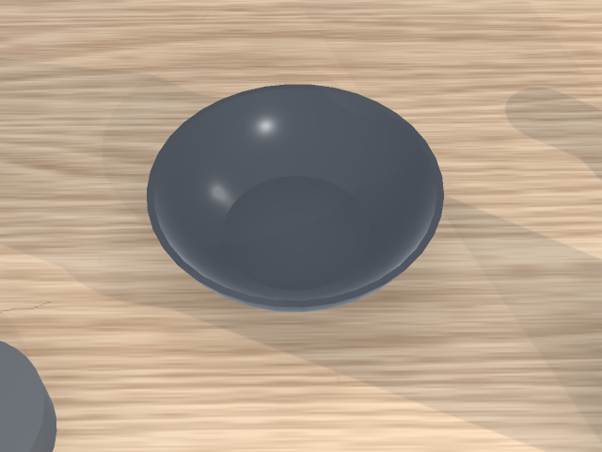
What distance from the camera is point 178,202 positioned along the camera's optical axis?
0.36 meters

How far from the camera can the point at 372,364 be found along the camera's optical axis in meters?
0.33

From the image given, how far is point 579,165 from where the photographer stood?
39.8 centimetres

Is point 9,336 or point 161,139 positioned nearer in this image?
point 9,336

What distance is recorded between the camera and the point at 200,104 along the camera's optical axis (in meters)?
0.43

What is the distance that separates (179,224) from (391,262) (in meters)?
0.09

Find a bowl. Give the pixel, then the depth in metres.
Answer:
(294, 197), 0.381 metres

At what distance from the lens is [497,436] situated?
312mm

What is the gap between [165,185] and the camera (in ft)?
1.16

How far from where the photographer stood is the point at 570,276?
0.36 m

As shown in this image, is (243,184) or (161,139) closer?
(243,184)

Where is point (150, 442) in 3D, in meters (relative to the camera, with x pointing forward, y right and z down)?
(0.311, -0.056, 0.080)

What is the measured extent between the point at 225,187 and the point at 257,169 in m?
0.02

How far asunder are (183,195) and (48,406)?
0.11m

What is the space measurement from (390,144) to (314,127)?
0.04 m

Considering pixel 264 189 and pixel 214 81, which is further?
pixel 214 81

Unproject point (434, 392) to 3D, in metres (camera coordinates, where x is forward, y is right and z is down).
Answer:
(0.323, 0.051, 0.064)

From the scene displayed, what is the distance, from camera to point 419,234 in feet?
1.11
